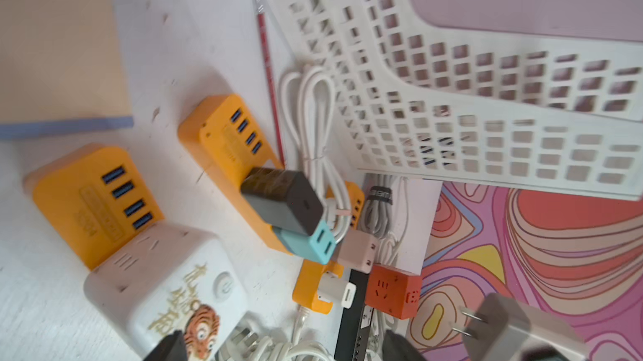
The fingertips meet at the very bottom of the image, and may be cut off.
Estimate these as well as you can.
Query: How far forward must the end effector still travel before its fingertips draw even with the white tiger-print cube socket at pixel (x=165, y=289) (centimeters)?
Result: Roughly 3.5 centimeters ahead of the tips.
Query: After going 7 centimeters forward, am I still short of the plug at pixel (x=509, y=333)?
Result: No.
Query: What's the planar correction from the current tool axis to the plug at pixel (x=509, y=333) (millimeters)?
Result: You'd move 131 millimeters right and 53 millimeters down.
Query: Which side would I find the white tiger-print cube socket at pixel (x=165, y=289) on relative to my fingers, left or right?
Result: Looks like left.
